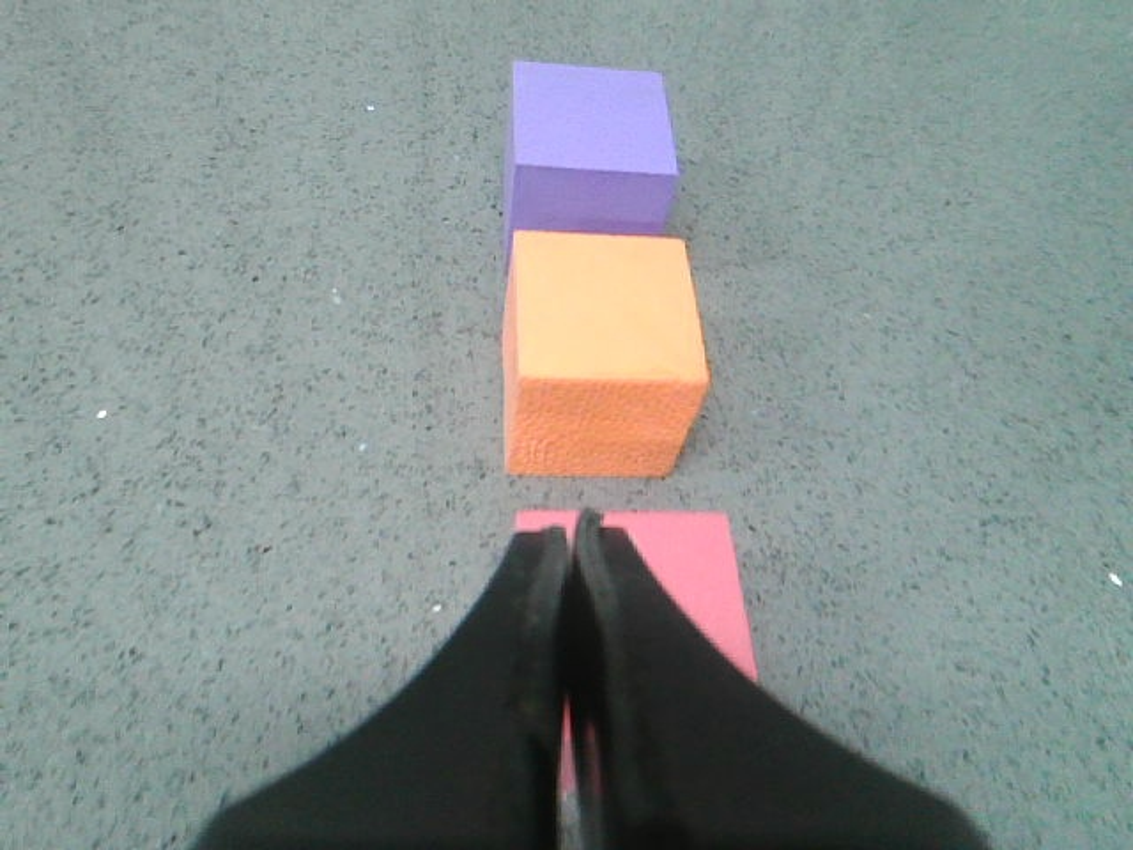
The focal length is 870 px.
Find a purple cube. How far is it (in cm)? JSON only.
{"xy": [592, 151], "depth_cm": 32.4}
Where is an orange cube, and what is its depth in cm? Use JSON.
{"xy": [604, 340], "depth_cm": 27.3}
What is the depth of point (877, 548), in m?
0.31
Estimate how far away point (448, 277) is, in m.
0.36
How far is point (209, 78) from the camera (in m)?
0.41
